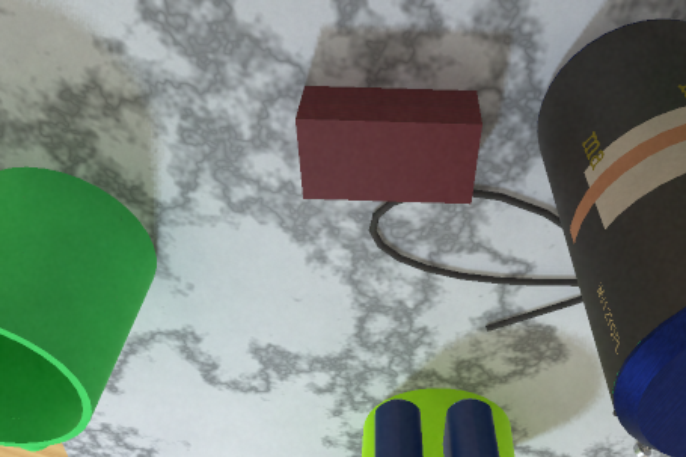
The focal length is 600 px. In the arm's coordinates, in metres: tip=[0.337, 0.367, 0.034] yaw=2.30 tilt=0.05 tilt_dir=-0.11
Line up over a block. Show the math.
Block: at (388, 144)
Where the gripper would land: (423, 143)
Gap right in the picture ≈ -0.012 m
Gap up in the picture ≈ 0.000 m
Picture right, in the arm's axes = (cos(yaw), sin(yaw)) = (cos(2.30), sin(2.30)) = (-0.666, 0.746)
Picture up, in the arm's axes = (-sin(yaw), cos(yaw)) = (-0.746, -0.666)
Move = gap right * picture right + gap up * picture up = -0.012 * (-0.666, 0.746) + 0.000 * (-0.746, -0.666) = (0.008, -0.009) m
Target = tip + move = (0.337, 0.367) + (0.008, -0.009) = (0.345, 0.358) m
Distance to move = sqrt(0.008^2 + (-0.009)^2) = 0.012 m
Lined up already (within 0.02 m)? 0.012 < 0.02, so yes
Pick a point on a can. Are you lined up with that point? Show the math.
Can: at (670, 233)
Where the gripper would land: (423, 143)
Gap right in the picture ≈ 0.050 m
Gap up in the picture ≈ 0.024 m (as if seen from straight overhead; perspective puts the point's pixel below the landing spot)
Picture right, in the arm's axes = (cos(yaw), sin(yaw)) = (cos(2.30), sin(2.30)) = (-0.666, 0.746)
Picture up, in the arm's axes = (-sin(yaw), cos(yaw)) = (-0.746, -0.666)
Move = gap right * picture right + gap up * picture up = 0.050 * (-0.666, 0.746) + 0.024 * (-0.746, -0.666) = (-0.051, 0.021) m
Target = tip + move = (0.337, 0.367) + (-0.051, 0.021) = (0.286, 0.388) m
Distance to move = sqrt((-0.051)^2 + 0.021^2) = 0.055 m
Lined up (within 0.02 m)? 0.055 >= 0.02, so no
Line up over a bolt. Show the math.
Bolt: at (643, 450)
Where the gripper would land: (423, 143)
Gap right in the picture ≈ 0.138 m
Gap up in the picture ≈ -0.212 m
Picture right, in the arm's axes = (cos(yaw), sin(yaw)) = (cos(2.30), sin(2.30)) = (-0.666, 0.746)
Picture up, in the arm's axes = (-sin(yaw), cos(yaw)) = (-0.746, -0.666)
Move = gap right * picture right + gap up * picture up = 0.138 * (-0.666, 0.746) + (-0.212) * (-0.746, -0.666) = (0.066, 0.244) m
Target = tip + move = (0.337, 0.367) + (0.066, 0.244) = (0.403, 0.611) m
Distance to move = sqrt(0.066^2 + 0.244^2) = 0.253 m
Lined up already (within 0.02 m)? 0.253 >= 0.02, so no
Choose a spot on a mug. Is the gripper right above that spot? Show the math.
Mug: at (64, 300)
Where the gripper would land: (423, 143)
Gap right in the picture ≈ -0.123 m
Gap up in the picture ≈ -0.043 m
Picture right, in the arm's axes = (cos(yaw), sin(yaw)) = (cos(2.30), sin(2.30)) = (-0.666, 0.746)
Picture up, in the arm's axes = (-sin(yaw), cos(yaw)) = (-0.746, -0.666)
Move = gap right * picture right + gap up * picture up = -0.123 * (-0.666, 0.746) + (-0.043) * (-0.746, -0.666) = (0.114, -0.063) m
Target = tip + move = (0.337, 0.367) + (0.114, -0.063) = (0.451, 0.304) m
Distance to move = sqrt(0.114^2 + (-0.063)^2) = 0.130 m
Lined up (within 0.02 m)? 0.130 >= 0.02, so no
